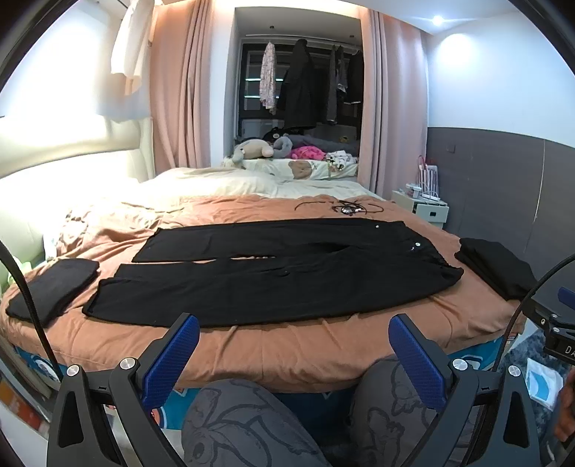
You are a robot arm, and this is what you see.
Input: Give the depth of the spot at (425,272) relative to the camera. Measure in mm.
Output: 495
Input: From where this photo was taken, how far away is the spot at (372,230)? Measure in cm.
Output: 76.0
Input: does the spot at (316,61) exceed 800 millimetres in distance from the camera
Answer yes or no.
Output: yes
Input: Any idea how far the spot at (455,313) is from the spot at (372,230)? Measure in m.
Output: 0.426
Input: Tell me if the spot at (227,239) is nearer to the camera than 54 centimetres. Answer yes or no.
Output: no
